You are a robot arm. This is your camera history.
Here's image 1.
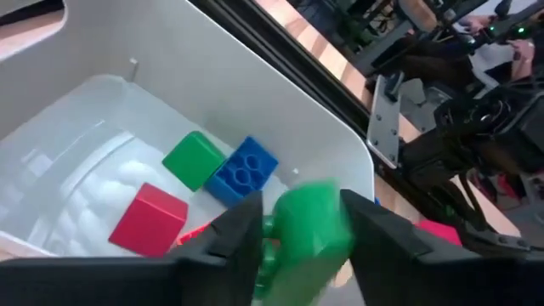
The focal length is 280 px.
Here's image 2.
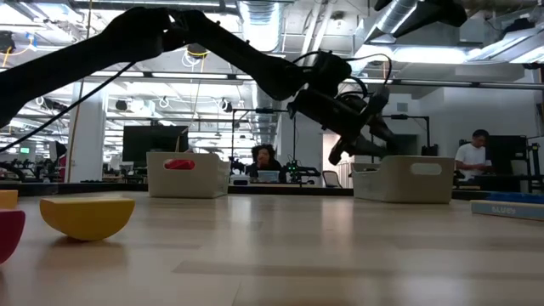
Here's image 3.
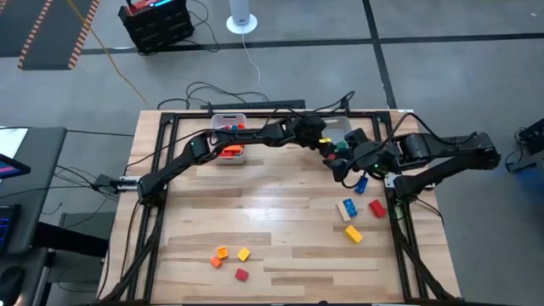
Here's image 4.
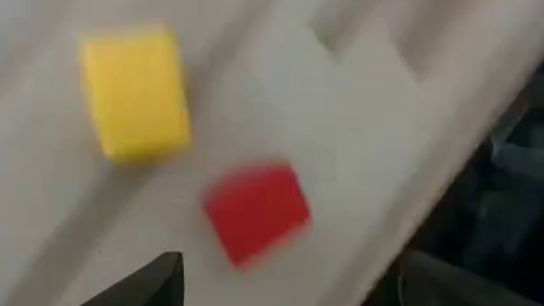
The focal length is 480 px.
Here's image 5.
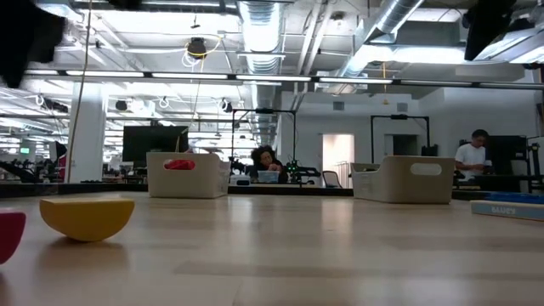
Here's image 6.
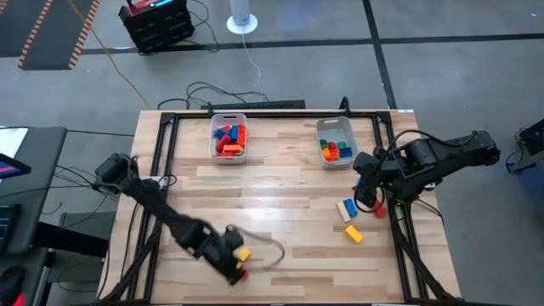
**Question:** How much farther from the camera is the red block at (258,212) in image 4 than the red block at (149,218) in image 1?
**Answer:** 3.4 centimetres

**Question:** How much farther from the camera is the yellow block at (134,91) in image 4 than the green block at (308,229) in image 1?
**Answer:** 6.1 centimetres

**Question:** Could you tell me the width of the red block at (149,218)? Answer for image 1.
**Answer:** 3.0 centimetres

